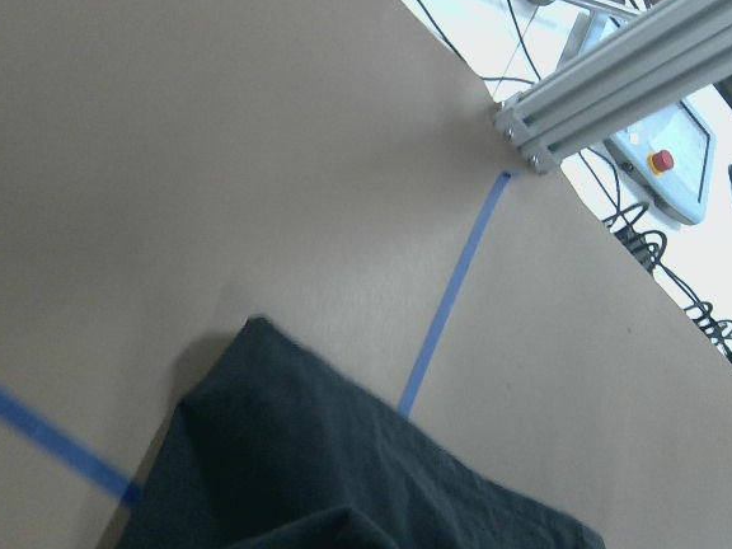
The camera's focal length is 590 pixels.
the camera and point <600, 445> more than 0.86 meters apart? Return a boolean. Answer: false
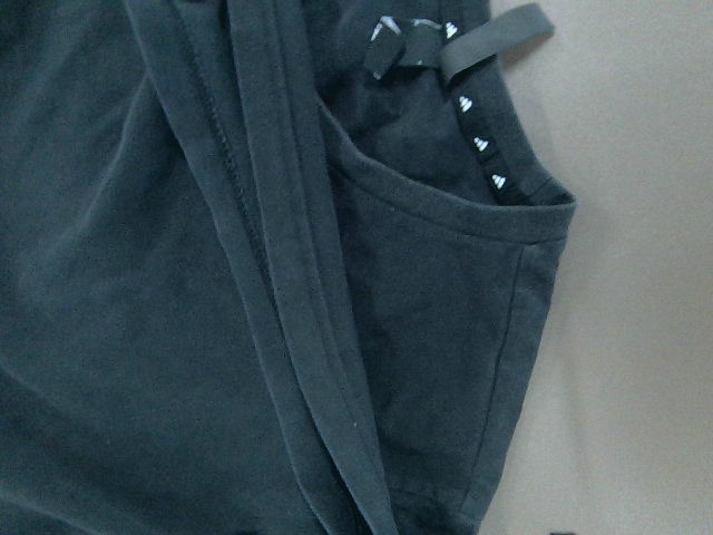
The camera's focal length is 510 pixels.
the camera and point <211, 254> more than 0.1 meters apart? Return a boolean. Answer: true
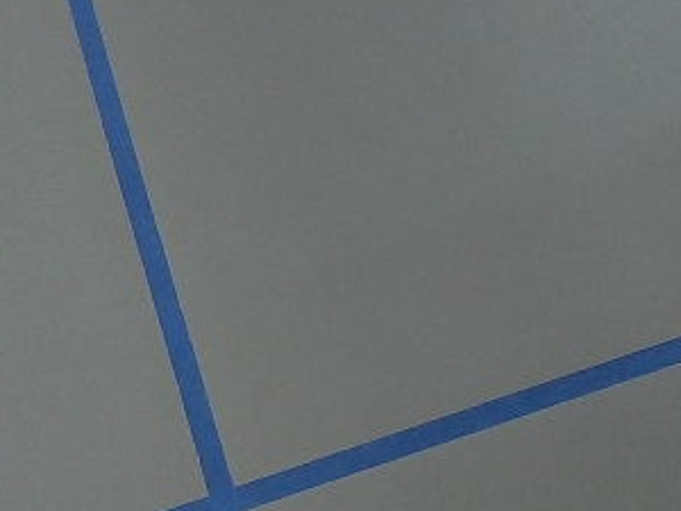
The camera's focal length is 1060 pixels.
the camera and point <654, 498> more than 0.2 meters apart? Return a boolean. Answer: true
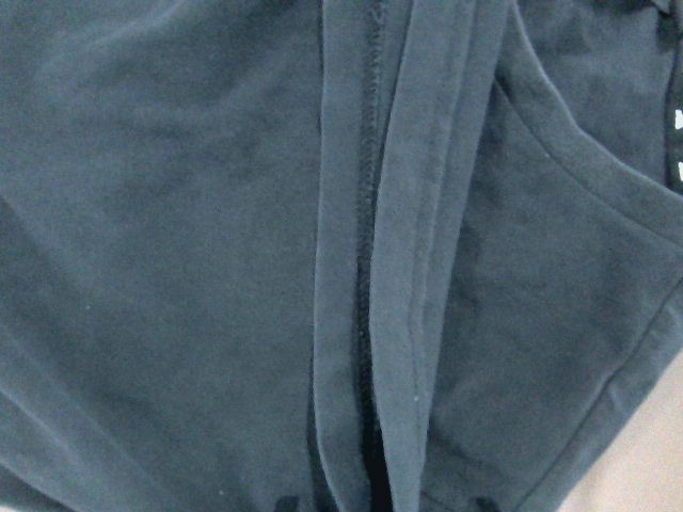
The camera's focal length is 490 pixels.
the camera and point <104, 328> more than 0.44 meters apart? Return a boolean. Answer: false
